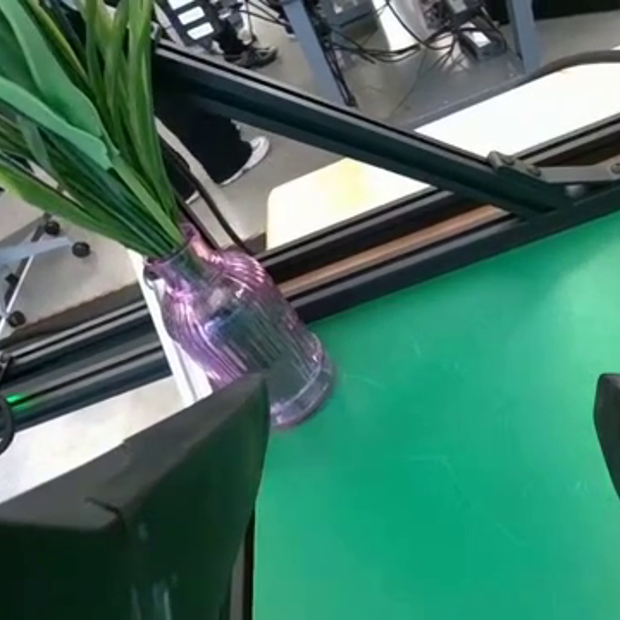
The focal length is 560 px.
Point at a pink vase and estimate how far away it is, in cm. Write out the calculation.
Pixel: (235, 326)
Endpoints: (198, 362), (281, 297)
Apparent size = √((281 - 198)² + (362 - 297)²) = 105 px
Real size ≈ 5.6 cm
Distance from the camera = focal length × real size / apparent size = 560 × 5.6 / 105 = 29.9 cm
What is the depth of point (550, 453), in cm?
27.3
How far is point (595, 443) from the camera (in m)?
0.27
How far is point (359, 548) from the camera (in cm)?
27.6
